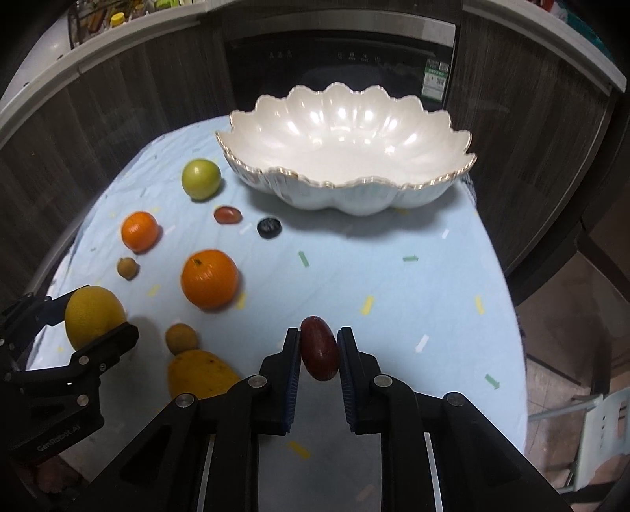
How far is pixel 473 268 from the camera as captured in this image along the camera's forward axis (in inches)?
7.36

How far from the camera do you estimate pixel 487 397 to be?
128 millimetres

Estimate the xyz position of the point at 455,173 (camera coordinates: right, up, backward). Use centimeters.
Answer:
(11.6, 8.3, -16.9)

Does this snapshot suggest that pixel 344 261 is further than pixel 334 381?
Yes

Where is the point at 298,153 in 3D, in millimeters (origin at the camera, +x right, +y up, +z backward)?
(-26, 154, -290)

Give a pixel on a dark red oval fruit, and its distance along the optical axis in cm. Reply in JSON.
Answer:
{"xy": [320, 349], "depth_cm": 10.8}

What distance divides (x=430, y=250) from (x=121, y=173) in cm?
50.5

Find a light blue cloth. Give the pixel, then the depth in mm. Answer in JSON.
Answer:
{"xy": [374, 276], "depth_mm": 191}

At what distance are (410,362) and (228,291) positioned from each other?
0.141 m

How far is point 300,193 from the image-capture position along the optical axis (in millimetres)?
176

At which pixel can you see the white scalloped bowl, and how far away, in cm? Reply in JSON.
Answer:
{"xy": [354, 189], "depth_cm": 15.7}

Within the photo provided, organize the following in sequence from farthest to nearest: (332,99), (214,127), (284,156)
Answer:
(214,127) → (332,99) → (284,156)

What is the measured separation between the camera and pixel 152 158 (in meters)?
0.334

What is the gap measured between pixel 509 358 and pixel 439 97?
45.8 centimetres

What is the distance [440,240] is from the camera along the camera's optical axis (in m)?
0.207

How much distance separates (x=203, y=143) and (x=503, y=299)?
469 mm

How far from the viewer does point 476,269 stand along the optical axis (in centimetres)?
18.6

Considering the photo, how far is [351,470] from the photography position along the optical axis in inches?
4.43

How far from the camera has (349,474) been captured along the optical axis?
111 mm

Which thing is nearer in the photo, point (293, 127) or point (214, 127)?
point (293, 127)

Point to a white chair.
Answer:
(603,425)
